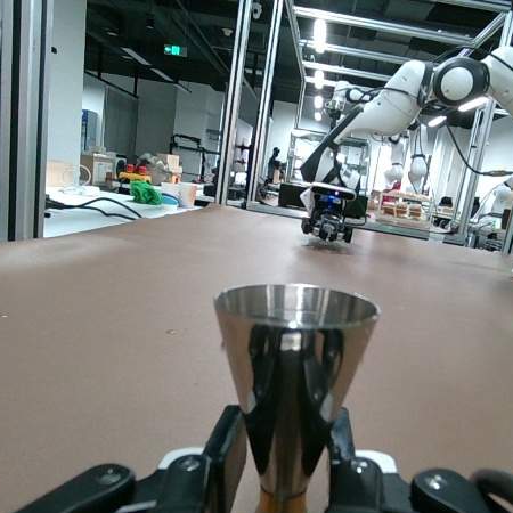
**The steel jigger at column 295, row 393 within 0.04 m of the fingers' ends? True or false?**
false

